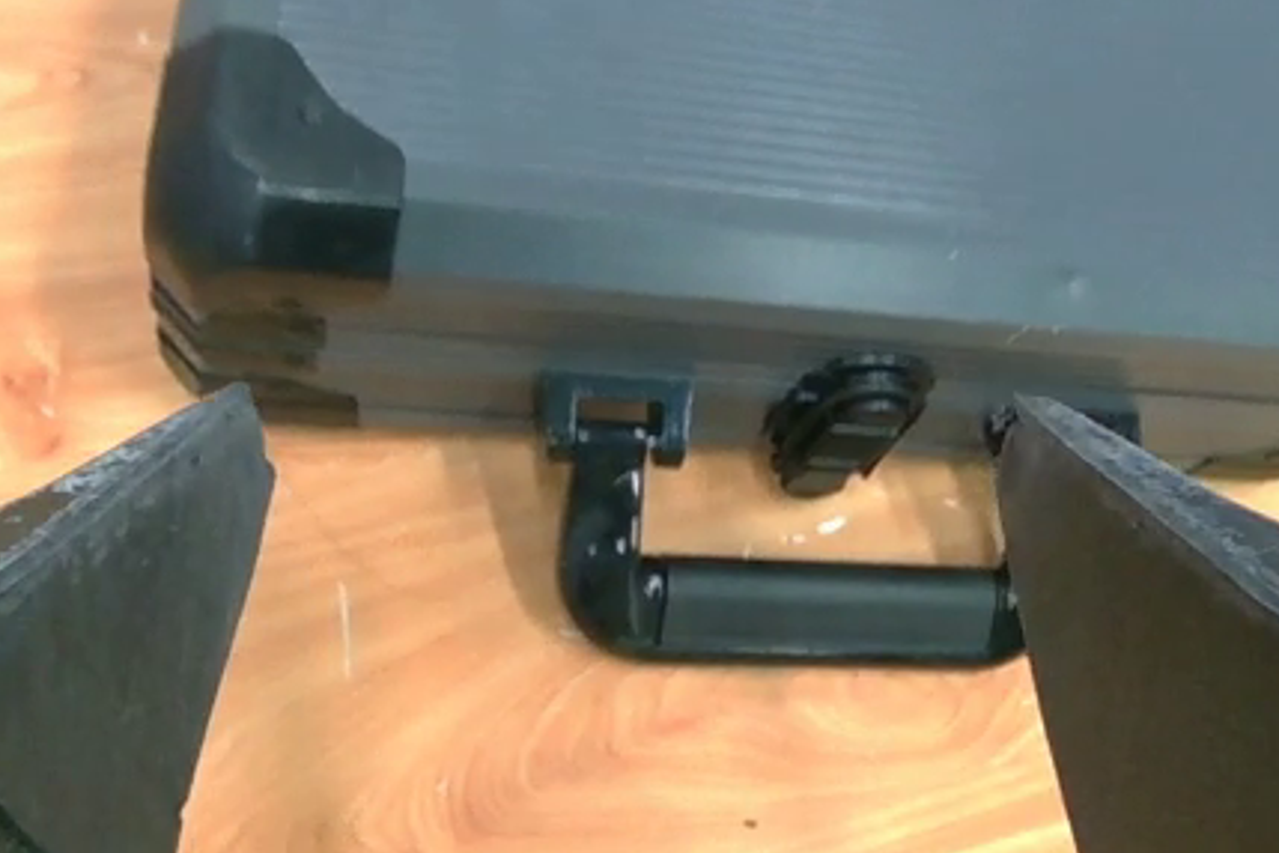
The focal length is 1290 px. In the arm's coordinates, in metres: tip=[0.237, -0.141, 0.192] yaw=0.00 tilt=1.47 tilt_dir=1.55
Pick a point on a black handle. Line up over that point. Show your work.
Black handle: pixel (678, 609)
Going straight down, the gripper lands at: (468, 763)
Gap right in the image ≈ 0.044 m
Gap up in the image ≈ 0.033 m
Image right, in the arm's axes = (cos(yaw), sin(yaw)) = (cos(0.00), sin(0.00)) = (1.000, 0.000)
Image up, in the arm's axes = (-sin(yaw), cos(yaw)) = (0.000, 1.000)
Move = gap right × image right + gap up × image up = 0.044 × (1.000, 0.000) + 0.033 × (0.000, 1.000) = (0.044, 0.033) m
New position = tip + move = (0.237, -0.141) + (0.044, 0.033) = (0.281, -0.108) m
Distance to move = √(0.044² + 0.033²) = 0.055 m
Lined up already (within 0.02 m)? 0.055 ≥ 0.02, so no
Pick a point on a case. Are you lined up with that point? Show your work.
Case: pixel (791, 93)
Going straight down, the gripper lands at: (468, 763)
Gap right in the image ≈ 0.051 m
Gap up in the image ≈ 0.127 m
Image right, in the arm's axes = (cos(yaw), sin(yaw)) = (cos(0.00), sin(0.00)) = (1.000, 0.000)
Image up, in the arm's axes = (-sin(yaw), cos(yaw)) = (0.000, 1.000)
Move = gap right × image right + gap up × image up = 0.051 × (1.000, 0.000) + 0.127 × (0.000, 1.000) = (0.051, 0.127) m
New position = tip + move = (0.237, -0.141) + (0.051, 0.127) = (0.288, -0.014) m
Distance to move = √(0.051² + 0.127²) = 0.137 m
Lined up (within 0.02 m)? 0.137 ≥ 0.02, so no
